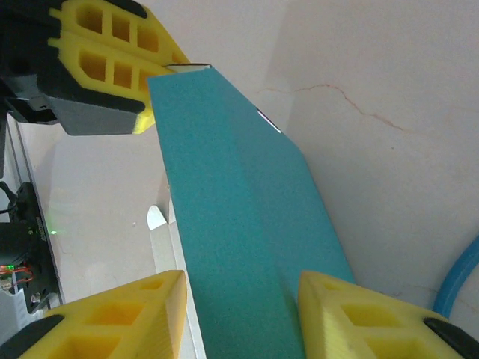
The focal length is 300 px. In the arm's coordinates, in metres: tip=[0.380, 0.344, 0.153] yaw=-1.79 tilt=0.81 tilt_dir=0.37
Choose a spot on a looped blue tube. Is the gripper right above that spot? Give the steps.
Looped blue tube: pixel (462, 267)
Spot straight below the gripper: (242, 284)
Error right in the picture: about 0.071 m
Error up in the picture: about -0.004 m
Picture right, in the arm's axes = (cos(yaw), sin(yaw)) = (cos(-1.79), sin(-1.79)) = (-0.217, -0.976)
Picture up, in the arm's axes = (-sin(yaw), cos(yaw)) = (0.976, -0.217)
Move = error right * picture right + error up * picture up = 0.071 * (-0.217, -0.976) + (-0.004) * (0.976, -0.217) = (-0.019, -0.068) m
Target = tip + move = (0.380, 0.344) + (-0.019, -0.068) = (0.361, 0.276) m
Distance to move = sqrt((-0.019)^2 + (-0.068)^2) = 0.071 m
Lined up (within 0.02 m)? 0.071 >= 0.02, so no
